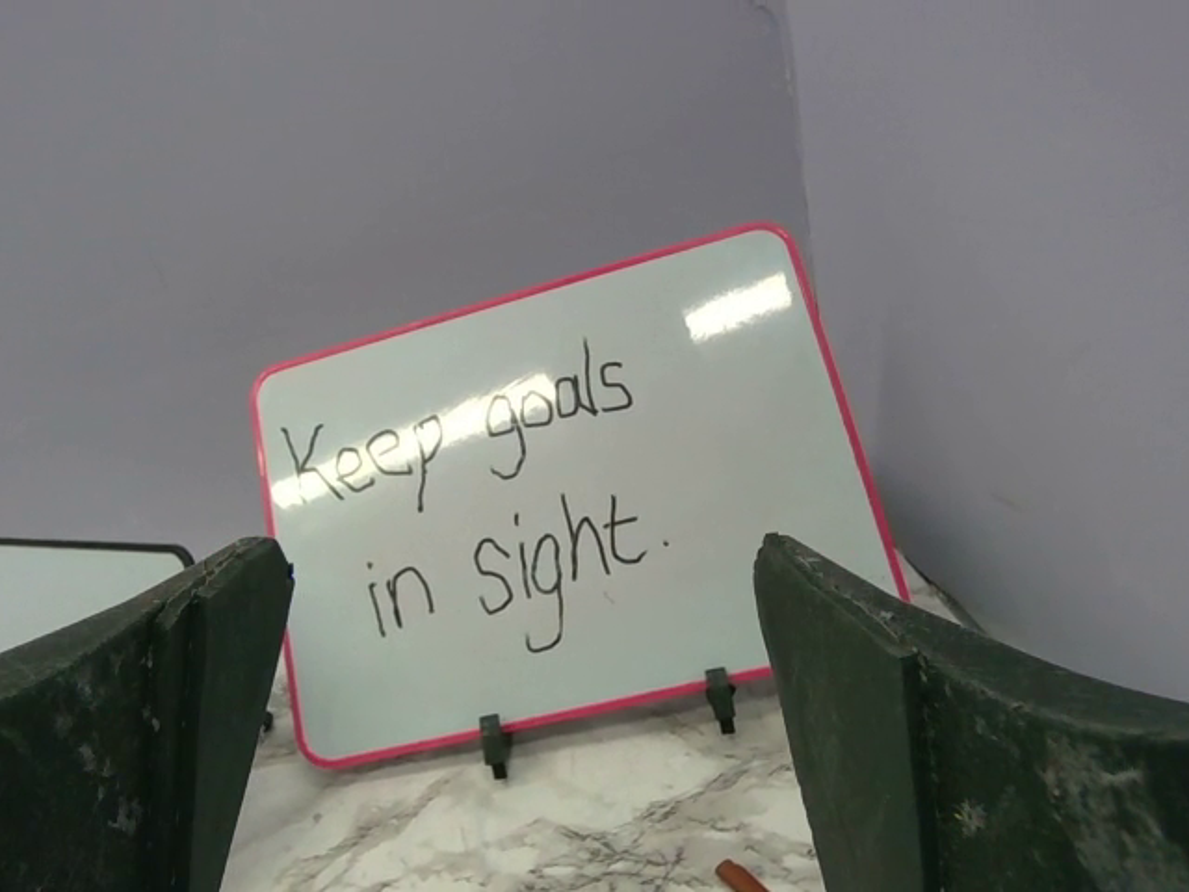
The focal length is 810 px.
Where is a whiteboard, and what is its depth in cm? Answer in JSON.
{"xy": [539, 459], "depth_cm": 56.4}
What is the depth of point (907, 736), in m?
0.085
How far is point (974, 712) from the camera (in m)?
0.072
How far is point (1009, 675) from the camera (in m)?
0.082
